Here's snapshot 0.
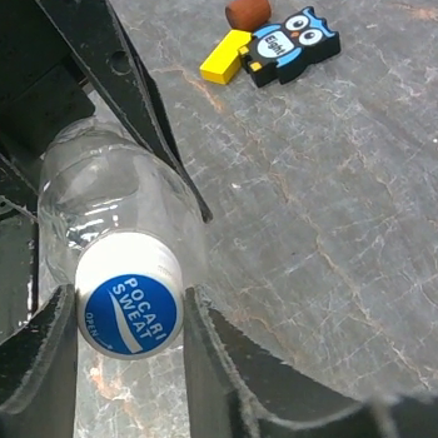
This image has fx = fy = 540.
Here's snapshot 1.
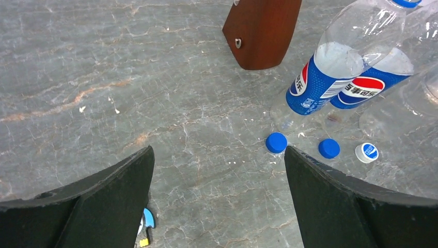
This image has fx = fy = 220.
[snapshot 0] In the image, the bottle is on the left.
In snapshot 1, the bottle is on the right.
